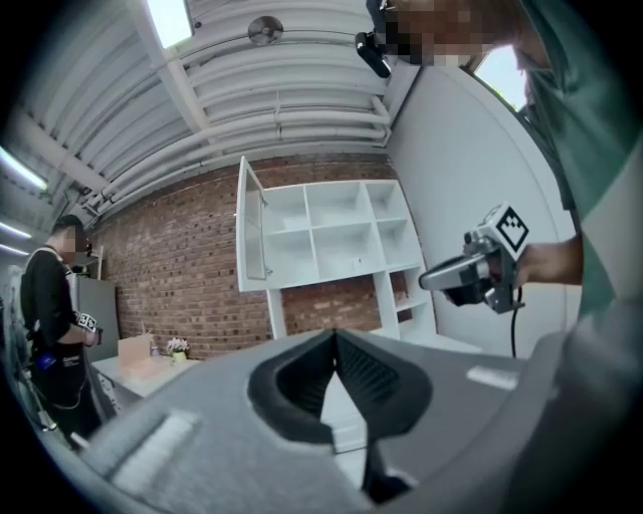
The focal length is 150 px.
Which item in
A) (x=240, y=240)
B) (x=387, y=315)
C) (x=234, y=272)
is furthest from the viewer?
(x=234, y=272)

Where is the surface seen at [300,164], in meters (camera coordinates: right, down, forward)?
(-0.271, -0.917, 1.369)

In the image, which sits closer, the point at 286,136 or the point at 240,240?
the point at 240,240

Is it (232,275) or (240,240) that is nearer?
(240,240)

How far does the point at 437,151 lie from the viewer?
0.94 meters

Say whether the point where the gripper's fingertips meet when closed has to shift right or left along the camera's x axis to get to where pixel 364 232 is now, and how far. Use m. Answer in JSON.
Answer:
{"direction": "right", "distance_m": 0.264}

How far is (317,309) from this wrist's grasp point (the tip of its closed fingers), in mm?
1060

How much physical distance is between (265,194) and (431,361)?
3.708ft

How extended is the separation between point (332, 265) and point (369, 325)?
1.860 ft

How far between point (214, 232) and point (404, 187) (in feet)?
6.29

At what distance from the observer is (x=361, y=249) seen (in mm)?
1160

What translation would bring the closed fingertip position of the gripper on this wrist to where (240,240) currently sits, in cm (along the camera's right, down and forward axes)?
(-36.2, -11.6, 45.4)

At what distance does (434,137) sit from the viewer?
35.74 inches

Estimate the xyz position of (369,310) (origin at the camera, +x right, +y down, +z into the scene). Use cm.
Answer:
(32.6, 43.7, 114.3)

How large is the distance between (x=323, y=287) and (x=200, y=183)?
1.65 m

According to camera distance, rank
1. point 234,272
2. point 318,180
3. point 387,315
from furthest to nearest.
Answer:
point 318,180 → point 234,272 → point 387,315

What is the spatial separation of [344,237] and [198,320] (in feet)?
4.59

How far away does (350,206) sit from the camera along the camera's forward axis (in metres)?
1.23

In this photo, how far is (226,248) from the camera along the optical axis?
44.60 inches

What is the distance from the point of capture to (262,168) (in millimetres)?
1322

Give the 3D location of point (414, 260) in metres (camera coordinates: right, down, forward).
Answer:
(0.617, 0.034, 1.002)

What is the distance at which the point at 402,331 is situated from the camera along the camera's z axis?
1033 millimetres

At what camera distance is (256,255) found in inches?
27.95

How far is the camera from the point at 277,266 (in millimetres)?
1002

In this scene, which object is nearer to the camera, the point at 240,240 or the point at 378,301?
the point at 240,240

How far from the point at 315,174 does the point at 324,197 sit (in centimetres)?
40.9

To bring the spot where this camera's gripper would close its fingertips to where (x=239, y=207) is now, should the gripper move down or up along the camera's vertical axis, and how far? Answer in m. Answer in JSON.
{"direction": "up", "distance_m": 0.262}
